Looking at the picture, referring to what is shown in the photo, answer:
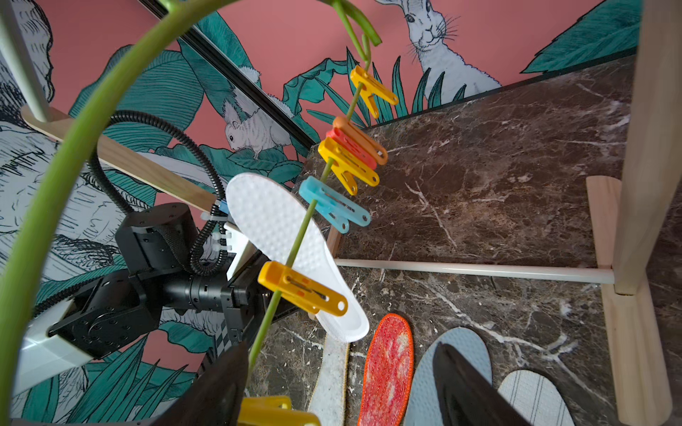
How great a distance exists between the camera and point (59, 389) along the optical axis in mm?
541

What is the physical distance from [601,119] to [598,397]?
30.0 cm

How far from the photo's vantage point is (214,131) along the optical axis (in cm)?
70.7

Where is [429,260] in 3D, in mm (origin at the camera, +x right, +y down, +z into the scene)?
(146, 61, 378)

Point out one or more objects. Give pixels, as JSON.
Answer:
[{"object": "yellow peg", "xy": [273, 410]}]

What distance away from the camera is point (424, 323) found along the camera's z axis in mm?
343

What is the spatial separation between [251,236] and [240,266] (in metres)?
0.049

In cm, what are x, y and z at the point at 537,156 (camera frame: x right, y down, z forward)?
(28.1, -8.2, 33.4)

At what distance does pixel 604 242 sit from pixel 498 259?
97mm

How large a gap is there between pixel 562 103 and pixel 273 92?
692 mm

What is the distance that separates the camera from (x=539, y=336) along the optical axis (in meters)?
0.256

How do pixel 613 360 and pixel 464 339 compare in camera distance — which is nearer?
pixel 613 360

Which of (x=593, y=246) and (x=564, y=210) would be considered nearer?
(x=593, y=246)

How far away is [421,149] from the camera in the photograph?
0.488m

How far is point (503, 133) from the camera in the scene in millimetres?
383

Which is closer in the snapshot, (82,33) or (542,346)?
(542,346)

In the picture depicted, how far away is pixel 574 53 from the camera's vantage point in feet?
1.191

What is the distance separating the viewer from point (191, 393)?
67 millimetres
